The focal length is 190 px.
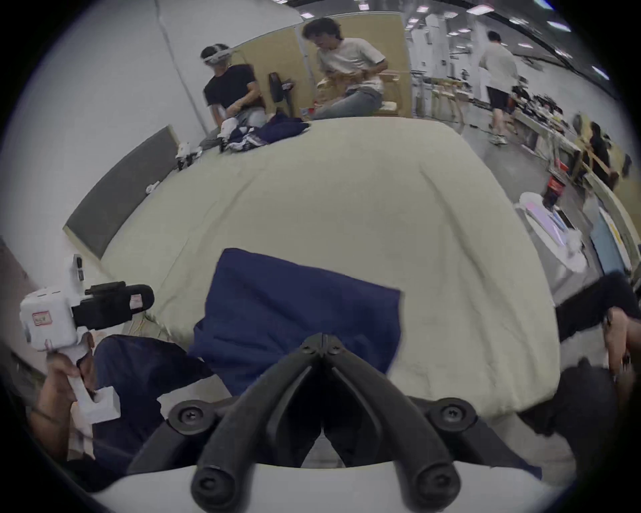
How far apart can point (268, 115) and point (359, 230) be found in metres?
1.638

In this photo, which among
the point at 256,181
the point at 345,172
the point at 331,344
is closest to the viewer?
the point at 331,344

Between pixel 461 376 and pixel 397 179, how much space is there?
0.431 m

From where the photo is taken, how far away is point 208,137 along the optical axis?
48.48 inches

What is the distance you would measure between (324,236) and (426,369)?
275mm

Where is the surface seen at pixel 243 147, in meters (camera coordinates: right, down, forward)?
(-0.386, -0.544, 0.800)

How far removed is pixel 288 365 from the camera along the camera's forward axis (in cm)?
7.8

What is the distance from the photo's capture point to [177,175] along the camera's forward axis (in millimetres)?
1019

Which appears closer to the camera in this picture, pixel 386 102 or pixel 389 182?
pixel 389 182

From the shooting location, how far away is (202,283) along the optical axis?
34.8cm

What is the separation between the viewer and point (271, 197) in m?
0.474

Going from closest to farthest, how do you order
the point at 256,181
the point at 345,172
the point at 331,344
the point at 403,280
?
the point at 331,344 → the point at 403,280 → the point at 345,172 → the point at 256,181

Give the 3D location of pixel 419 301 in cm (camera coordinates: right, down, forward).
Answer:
(14.2, 6.4, 24.7)

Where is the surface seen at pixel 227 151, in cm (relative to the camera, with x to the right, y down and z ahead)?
(-55.7, -62.7, 93.7)

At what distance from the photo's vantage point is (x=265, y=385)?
6.3cm

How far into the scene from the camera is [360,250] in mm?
319

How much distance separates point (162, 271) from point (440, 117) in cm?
376.3

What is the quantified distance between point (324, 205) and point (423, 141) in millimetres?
506

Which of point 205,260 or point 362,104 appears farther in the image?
point 362,104

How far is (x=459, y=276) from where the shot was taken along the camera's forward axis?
25.1cm

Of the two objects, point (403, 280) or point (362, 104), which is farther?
point (362, 104)

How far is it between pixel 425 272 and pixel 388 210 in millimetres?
154

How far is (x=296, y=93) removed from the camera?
1503mm
